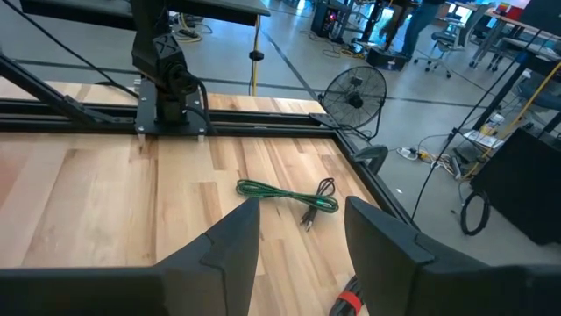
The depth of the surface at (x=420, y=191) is 84.3in.
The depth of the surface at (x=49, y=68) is 86.2in.
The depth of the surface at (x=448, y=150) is 109.9in.
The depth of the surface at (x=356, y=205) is 3.8in.
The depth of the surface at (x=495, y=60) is 225.1in.
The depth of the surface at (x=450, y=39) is 199.0in.
